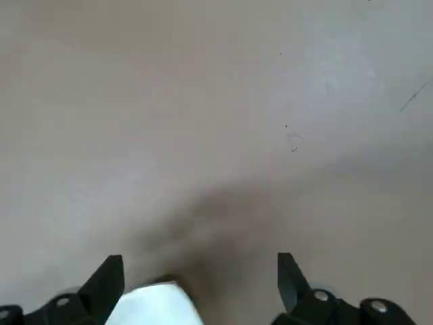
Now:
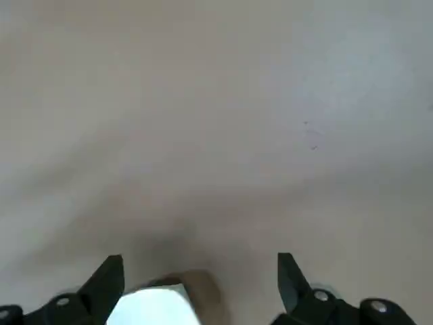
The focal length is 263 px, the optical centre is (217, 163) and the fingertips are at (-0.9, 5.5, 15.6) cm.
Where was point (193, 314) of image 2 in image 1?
[192, 310]
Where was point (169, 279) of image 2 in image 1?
[167, 276]
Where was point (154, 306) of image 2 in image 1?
[154, 302]
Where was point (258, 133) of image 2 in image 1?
[243, 136]
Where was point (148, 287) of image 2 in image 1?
[147, 284]
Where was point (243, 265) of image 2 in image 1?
[240, 263]
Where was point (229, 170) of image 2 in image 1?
[221, 172]
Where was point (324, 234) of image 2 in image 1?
[316, 231]
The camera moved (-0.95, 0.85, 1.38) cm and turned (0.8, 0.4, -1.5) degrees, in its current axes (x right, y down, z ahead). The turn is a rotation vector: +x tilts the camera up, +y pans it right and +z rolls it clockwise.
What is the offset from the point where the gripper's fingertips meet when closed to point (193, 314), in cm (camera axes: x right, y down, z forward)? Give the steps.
Match in image 1: (192, 310)
Lens distortion: small
With the camera's turn undone = (192, 310) rotated by (-0.8, -0.4, 1.5) degrees = (186, 314)
Disparity in x = 186 - 193 = -7 px, too small to triangulate
Depth ≈ 30.5 cm
Right of the camera ≈ -2.8 cm
Down from the camera ≈ 17.7 cm
Offset = (right, down, depth) - fingertips = (-2.8, 17.7, 30.5) - (-0.9, 5.5, 15.6) = (-1.9, 12.2, 14.9) cm
Would the fingertips close on that exact spot? no
